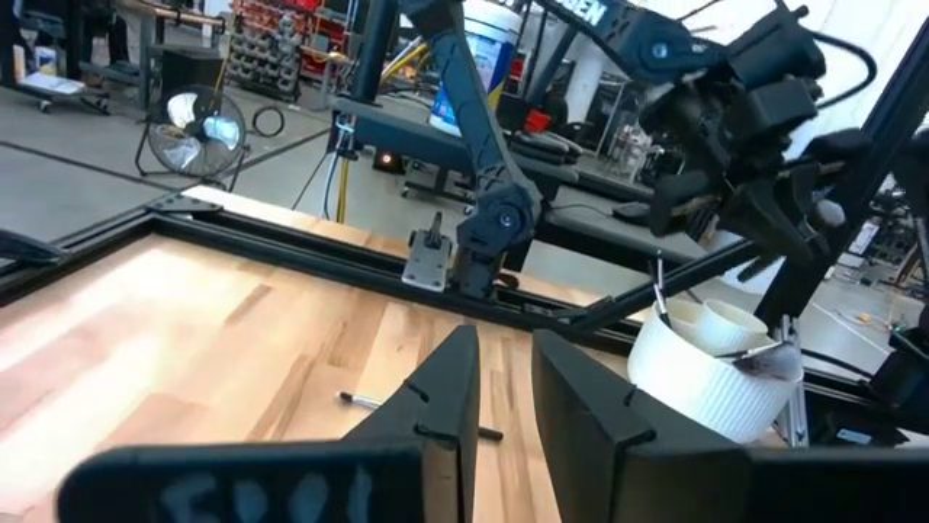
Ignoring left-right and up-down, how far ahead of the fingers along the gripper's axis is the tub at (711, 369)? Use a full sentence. The approach-axis offset between the TCP and the tub at (711, 369) is 26.1 centimetres.
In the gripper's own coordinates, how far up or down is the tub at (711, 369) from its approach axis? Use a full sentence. The TCP, moving up or down in gripper coordinates to center on the tub at (711, 369), needs to go 17.2 centimetres down.
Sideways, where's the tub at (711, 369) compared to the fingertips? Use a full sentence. Measured sideways from the fingers, the position of the tub at (711, 369) is 20.4 centimetres right.
